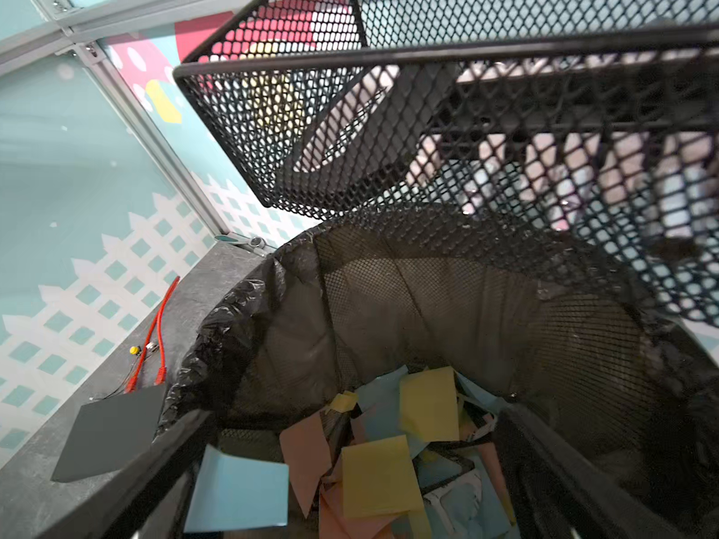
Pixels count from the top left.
**Sideways distance, fingertips to the yellow sticky note at (381, 485)? Report lengths in mm. A rough figure will do. Digits only. Use signs: + is right.**
26

**Is the blue sticky note at (383, 384) at a distance of less than 200 millimetres from the tips of the gripper fingers? Yes or no?**
No.

